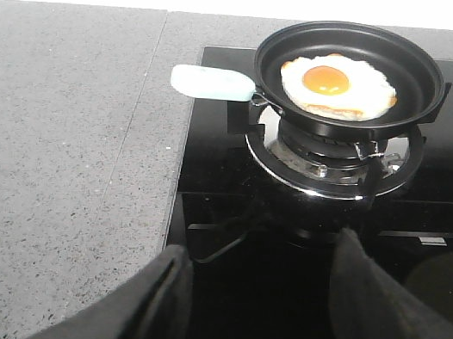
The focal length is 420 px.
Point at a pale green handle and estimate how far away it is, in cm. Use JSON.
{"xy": [195, 81], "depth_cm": 29.4}
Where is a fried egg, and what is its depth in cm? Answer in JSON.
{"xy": [337, 87], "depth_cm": 36.8}
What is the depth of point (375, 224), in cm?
36.3
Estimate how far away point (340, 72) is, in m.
0.382
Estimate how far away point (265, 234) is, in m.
0.348
